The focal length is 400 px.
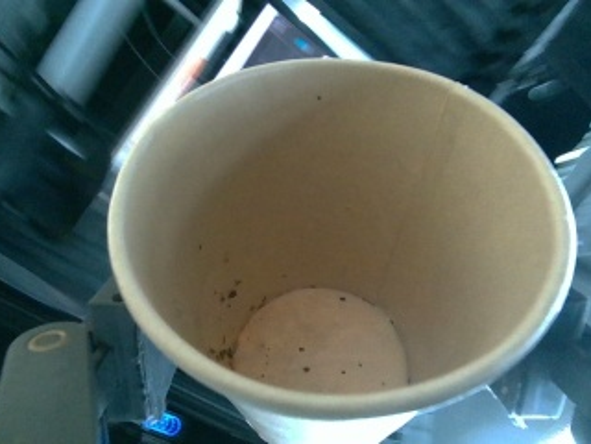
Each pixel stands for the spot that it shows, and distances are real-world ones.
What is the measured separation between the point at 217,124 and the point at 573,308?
77 millimetres

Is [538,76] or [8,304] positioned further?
[538,76]

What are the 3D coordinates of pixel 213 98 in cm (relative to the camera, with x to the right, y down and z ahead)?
(-1.7, -2.6, 8.3)

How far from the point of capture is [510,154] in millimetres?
76

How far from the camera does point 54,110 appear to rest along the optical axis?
1.316 meters

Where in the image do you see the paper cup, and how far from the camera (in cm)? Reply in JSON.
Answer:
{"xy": [333, 250], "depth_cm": 14.7}

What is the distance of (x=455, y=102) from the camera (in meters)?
0.084

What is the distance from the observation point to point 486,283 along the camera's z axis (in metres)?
0.084

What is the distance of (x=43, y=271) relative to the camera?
4.697 ft

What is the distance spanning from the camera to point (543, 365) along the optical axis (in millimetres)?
76

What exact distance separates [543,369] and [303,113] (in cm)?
7.2

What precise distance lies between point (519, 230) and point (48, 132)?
1568 millimetres

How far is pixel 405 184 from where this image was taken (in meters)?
0.105

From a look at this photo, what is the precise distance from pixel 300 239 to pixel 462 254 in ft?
0.200

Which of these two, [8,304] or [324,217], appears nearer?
[324,217]

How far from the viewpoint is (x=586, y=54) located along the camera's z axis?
172.2 centimetres

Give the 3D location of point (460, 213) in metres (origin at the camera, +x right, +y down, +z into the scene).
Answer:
(0.037, -0.002, 0.092)

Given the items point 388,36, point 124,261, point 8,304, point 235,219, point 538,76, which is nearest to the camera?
point 124,261
